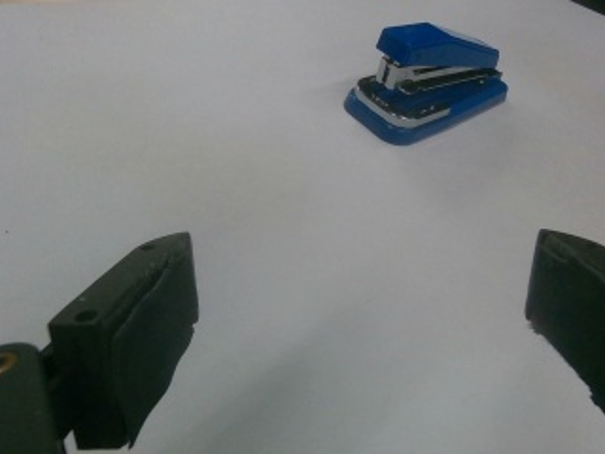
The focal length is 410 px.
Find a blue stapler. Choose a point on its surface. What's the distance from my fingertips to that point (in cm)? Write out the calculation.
Where the fingertips would meet: pixel (356, 254), depth: about 11.4 cm
Blue stapler: pixel (433, 86), depth: about 26.4 cm
Forward = object depth - fingertip depth = 26.4 - 11.4 = 15.0 cm
Right of the fingertips: about 6.3 cm
Down from the fingertips: about -9.9 cm
Total distance = sqrt(forward^2 + right^2 + down^2) = sqrt(15.0^2 + 6.3^2 + (-9.9)^2) = 19.0 cm
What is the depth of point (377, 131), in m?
0.26
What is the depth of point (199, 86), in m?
0.27
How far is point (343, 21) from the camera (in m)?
0.38
